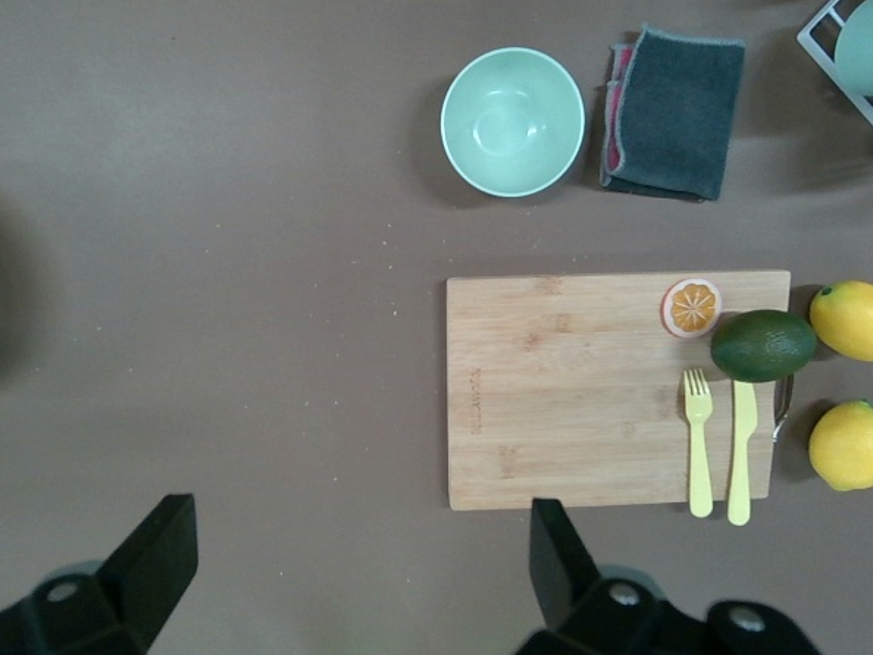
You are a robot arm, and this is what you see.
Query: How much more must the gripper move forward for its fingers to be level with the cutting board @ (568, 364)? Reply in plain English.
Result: Projected onto the approach axis, the distance from the fingertips to the cutting board comes to 379 millimetres.
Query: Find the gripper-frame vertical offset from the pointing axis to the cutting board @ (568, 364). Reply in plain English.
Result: The up/down offset of the cutting board @ (568, 364) from the tool axis, in the gripper frame, is 42 millimetres down.
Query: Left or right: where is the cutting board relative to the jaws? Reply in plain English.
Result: To line up with the cutting board, the gripper must shift right.
